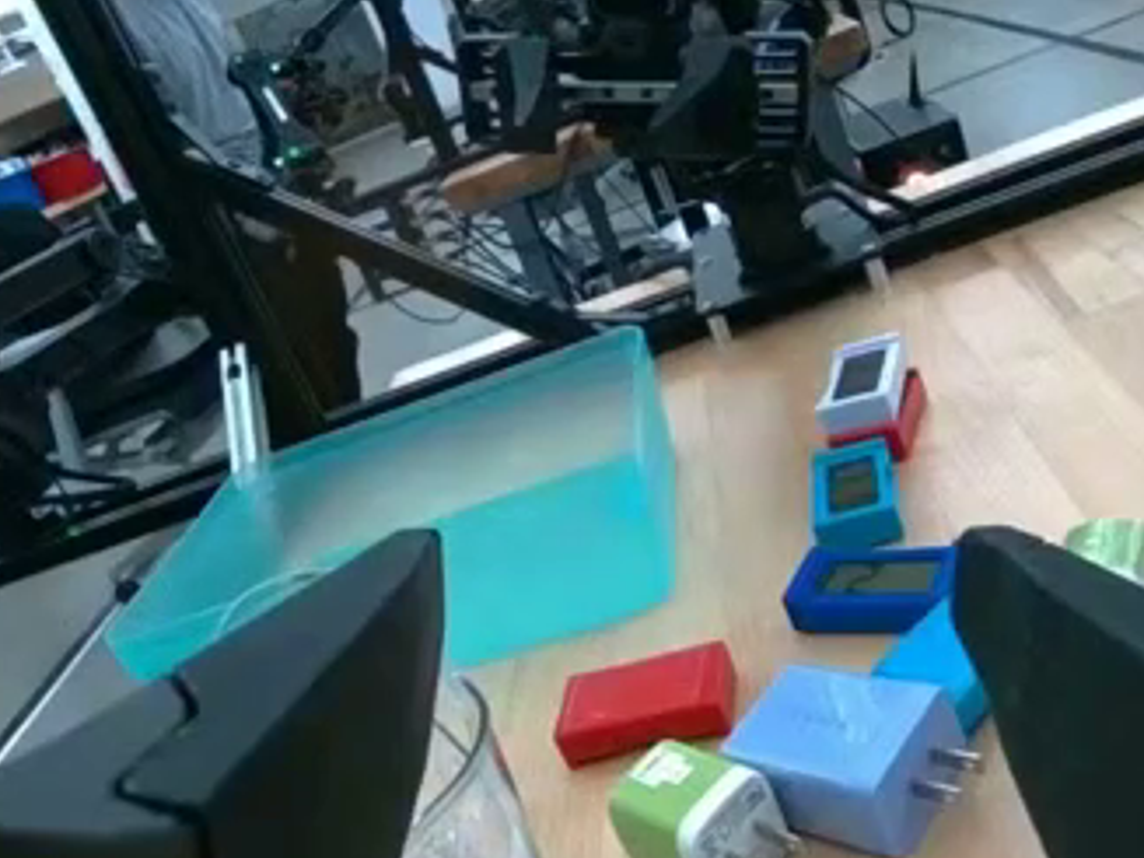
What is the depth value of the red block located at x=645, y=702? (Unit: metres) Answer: 0.392 metres.
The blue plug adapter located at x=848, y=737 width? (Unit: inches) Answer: 2.4 inches.
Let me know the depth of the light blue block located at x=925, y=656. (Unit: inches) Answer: 13.9 inches.
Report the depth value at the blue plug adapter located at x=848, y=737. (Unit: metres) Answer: 0.321 metres.
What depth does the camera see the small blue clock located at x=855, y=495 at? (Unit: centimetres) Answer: 46.1 centimetres.
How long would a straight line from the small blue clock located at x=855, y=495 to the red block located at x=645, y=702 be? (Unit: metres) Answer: 0.129 metres.
